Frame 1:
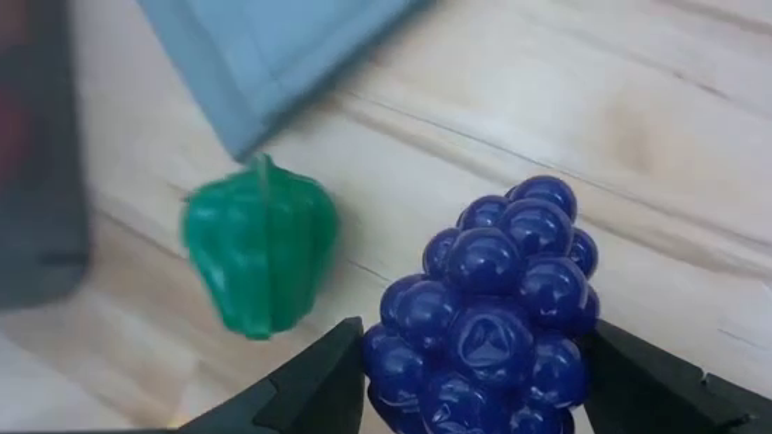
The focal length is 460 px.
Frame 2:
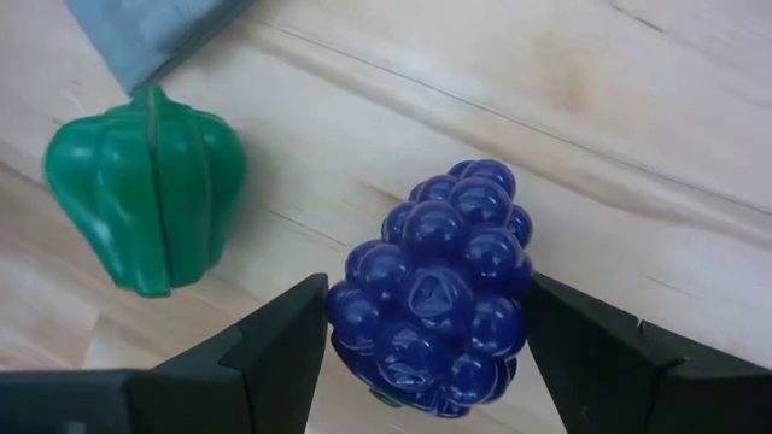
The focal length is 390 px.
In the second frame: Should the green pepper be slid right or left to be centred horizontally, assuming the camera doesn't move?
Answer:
right
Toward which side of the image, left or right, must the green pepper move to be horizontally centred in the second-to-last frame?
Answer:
right
